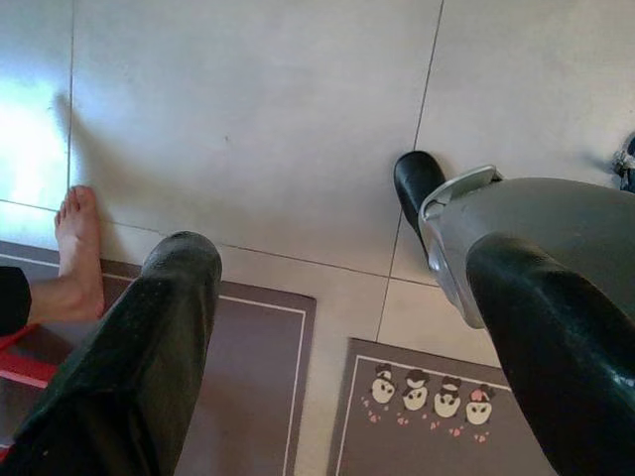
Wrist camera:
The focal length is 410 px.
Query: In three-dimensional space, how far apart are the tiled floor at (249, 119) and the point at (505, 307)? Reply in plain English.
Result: It comes to 57.7 centimeters.
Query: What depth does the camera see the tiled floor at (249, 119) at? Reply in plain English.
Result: Maybe 61.0 centimeters.
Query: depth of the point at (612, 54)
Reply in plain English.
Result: Roughly 52.5 centimeters.
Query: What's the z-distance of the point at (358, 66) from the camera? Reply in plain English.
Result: Estimated at 57.7 centimeters.
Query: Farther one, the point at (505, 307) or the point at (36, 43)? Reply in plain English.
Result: That would be the point at (36, 43).
